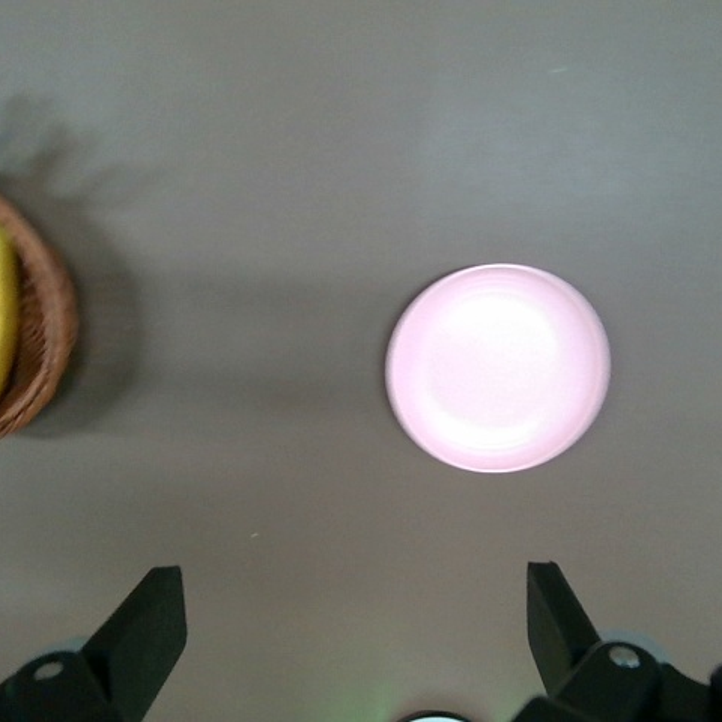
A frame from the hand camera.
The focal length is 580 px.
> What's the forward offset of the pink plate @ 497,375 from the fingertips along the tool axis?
Still 0.386 m.
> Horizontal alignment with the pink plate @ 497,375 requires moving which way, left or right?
Right, no doubt.
